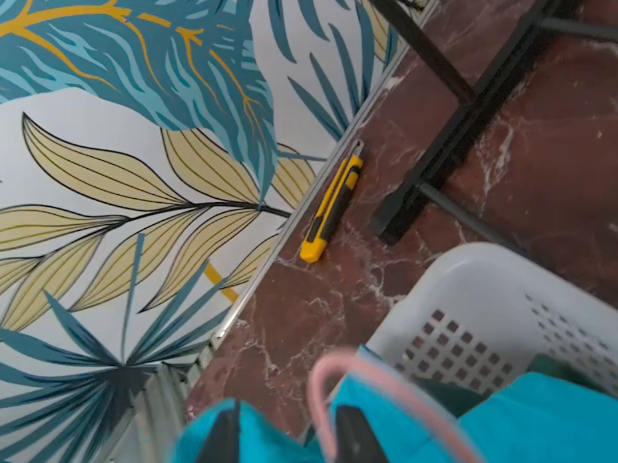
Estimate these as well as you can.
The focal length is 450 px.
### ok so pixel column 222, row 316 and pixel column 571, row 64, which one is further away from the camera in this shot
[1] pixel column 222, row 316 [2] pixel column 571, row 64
1

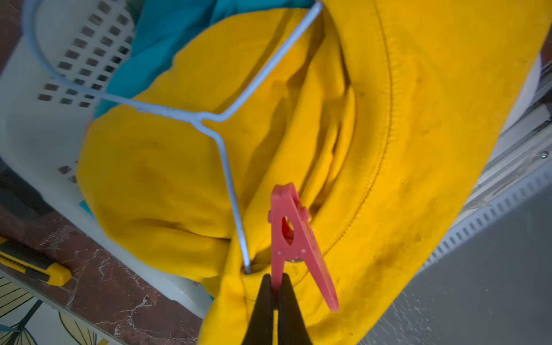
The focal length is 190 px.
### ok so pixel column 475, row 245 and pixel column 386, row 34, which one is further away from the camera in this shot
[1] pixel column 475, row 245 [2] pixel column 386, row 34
1

